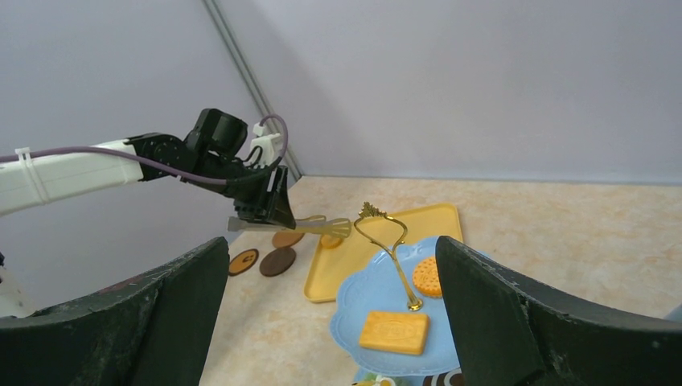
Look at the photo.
- nearer item, the surface at (660,147) vs the surface at (338,328): the surface at (338,328)
- nearer item, the surface at (458,221) vs the surface at (412,318): the surface at (412,318)
- nearer item, the surface at (548,156) vs the surface at (404,360): the surface at (404,360)
